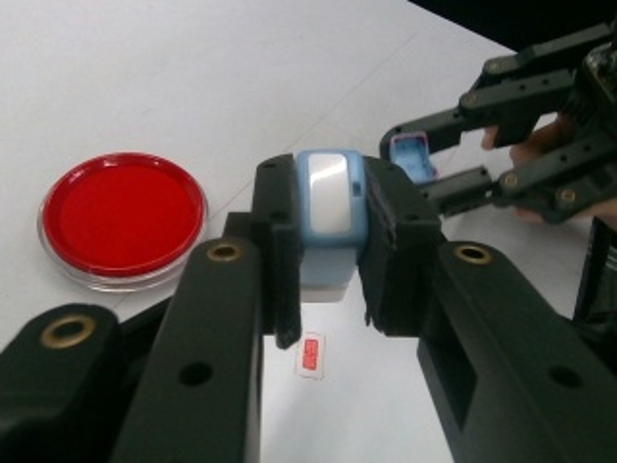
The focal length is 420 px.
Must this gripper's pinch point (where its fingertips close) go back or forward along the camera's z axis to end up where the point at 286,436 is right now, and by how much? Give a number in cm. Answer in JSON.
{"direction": "forward", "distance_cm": 6.7}

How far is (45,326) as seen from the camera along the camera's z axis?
6.0cm

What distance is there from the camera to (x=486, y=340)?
0.200 ft

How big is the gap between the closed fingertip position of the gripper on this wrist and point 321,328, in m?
0.112

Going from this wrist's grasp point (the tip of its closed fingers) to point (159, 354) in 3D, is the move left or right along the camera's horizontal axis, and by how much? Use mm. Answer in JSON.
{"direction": "left", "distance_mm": 22}

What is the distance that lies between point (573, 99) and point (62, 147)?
0.869 feet

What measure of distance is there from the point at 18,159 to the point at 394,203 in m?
0.224

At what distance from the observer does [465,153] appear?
0.317 m

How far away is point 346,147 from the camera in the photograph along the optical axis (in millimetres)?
290

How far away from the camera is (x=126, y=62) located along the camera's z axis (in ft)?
0.952

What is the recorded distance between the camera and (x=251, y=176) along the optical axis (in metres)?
0.255

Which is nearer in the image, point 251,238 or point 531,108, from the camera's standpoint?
point 251,238

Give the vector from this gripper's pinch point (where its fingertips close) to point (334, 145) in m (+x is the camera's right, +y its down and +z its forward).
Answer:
(0.016, -0.054, 0.181)

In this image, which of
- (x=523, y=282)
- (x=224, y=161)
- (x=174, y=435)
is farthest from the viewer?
(x=224, y=161)

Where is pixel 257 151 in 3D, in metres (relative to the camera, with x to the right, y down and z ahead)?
(-0.033, -0.051, 0.269)

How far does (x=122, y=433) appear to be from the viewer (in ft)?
0.148

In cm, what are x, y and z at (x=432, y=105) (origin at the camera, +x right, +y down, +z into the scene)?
(10.1, -10.3, 34.4)

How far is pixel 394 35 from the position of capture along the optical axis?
401 mm

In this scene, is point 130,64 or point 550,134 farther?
point 130,64

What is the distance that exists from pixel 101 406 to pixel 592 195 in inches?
7.40

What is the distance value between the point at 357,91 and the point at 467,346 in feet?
0.968

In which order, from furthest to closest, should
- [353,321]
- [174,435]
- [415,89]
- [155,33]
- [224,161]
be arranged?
1. [415,89]
2. [155,33]
3. [224,161]
4. [353,321]
5. [174,435]

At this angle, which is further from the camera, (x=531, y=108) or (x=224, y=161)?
(x=224, y=161)

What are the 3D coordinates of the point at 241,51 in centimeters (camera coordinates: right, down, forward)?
(-5.3, -14.3, 33.0)

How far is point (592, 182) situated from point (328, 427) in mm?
150

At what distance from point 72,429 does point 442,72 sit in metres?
0.400

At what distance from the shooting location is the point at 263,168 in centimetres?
10.8
